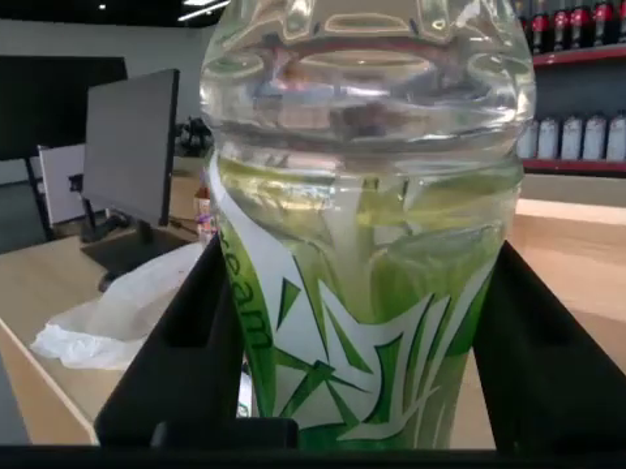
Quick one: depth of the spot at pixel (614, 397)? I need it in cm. 6.8 cm
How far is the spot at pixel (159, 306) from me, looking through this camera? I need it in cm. 66.5 cm
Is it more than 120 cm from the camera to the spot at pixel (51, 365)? No
